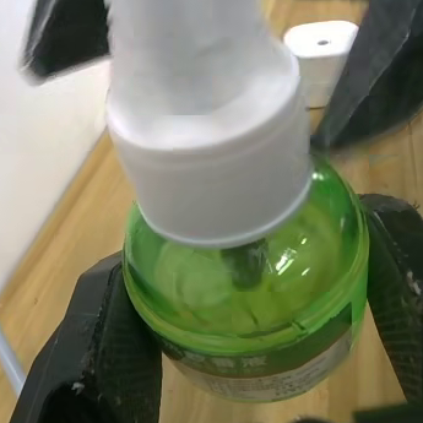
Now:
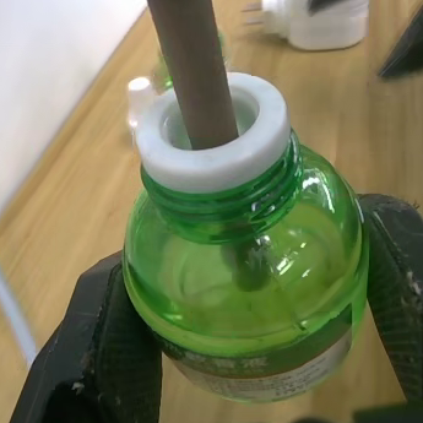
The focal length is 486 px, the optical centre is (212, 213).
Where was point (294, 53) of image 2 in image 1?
hidden
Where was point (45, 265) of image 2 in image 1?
hidden
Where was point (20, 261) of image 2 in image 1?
[28, 331]
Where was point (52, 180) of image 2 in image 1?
[58, 245]
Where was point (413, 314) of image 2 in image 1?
on the gripper
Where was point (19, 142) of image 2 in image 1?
[26, 208]
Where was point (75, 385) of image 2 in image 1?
on the gripper
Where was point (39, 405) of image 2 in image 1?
on the gripper
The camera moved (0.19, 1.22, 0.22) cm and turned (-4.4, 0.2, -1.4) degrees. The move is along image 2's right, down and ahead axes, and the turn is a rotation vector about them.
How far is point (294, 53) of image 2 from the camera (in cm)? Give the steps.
Match in image 1: hidden, so can't triangulate
Depth ≈ 33.3 cm
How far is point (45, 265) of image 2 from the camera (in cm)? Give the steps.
Match in image 1: hidden, so can't triangulate
Depth ≈ 21.5 cm
